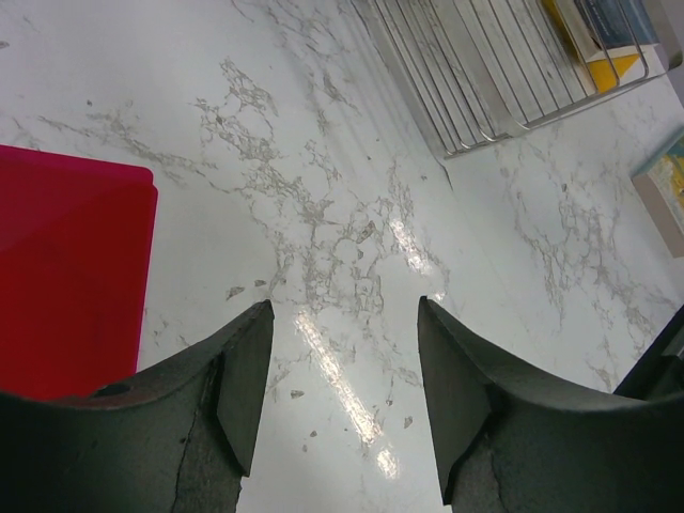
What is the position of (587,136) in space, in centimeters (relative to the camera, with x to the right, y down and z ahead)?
(31.2, -15.9, 54.0)

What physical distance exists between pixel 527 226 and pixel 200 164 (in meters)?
0.34

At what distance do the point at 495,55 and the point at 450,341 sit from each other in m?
0.49

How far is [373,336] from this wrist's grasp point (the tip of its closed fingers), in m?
0.22

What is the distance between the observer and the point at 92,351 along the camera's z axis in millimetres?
269

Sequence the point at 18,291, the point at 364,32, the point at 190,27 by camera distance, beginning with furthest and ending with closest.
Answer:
the point at 364,32
the point at 190,27
the point at 18,291

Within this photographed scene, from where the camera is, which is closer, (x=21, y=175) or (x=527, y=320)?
(x=21, y=175)

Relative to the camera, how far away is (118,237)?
0.29 metres

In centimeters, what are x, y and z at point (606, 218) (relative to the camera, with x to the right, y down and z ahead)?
(32.8, -5.0, 52.6)

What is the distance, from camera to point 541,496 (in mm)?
61

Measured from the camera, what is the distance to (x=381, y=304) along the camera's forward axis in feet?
1.21

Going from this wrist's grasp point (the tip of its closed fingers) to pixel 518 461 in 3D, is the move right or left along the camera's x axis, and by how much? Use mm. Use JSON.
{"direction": "right", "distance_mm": 27}

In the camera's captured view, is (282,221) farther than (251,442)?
Yes

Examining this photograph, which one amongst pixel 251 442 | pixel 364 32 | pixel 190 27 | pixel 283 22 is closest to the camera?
pixel 251 442

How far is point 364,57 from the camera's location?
40.9cm

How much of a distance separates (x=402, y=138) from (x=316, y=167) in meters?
0.10

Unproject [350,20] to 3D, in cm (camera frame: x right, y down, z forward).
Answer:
(0.2, -23.4, 41.0)

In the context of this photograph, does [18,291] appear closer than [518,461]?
No

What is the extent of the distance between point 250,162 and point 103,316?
0.516 ft

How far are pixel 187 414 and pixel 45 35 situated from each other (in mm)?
344

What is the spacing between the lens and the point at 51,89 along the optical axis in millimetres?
289

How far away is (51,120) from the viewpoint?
0.29 meters

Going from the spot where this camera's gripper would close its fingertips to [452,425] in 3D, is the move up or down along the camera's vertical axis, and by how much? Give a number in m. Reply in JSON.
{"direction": "down", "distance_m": 0.022}

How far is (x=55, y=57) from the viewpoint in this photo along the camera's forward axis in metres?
0.29

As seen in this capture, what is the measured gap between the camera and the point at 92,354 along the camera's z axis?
0.883ft

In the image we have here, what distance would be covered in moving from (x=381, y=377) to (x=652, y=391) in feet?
1.24

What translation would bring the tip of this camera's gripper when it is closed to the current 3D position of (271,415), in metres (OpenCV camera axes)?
(-0.055, 0.099, 0.163)
